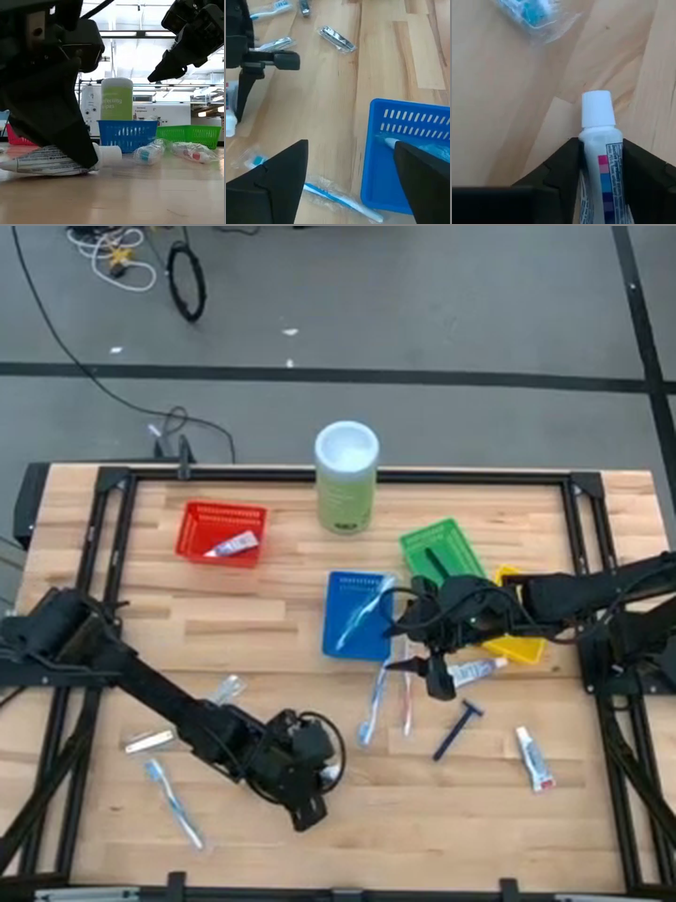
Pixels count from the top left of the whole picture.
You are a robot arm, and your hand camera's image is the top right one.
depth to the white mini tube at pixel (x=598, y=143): 8.9 centimetres
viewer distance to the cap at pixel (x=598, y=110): 9.7 centimetres
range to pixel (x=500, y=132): 10.3 centimetres
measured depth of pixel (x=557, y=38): 12.1 centimetres
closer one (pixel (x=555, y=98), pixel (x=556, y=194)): pixel (x=556, y=194)
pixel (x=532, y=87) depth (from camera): 11.2 centimetres
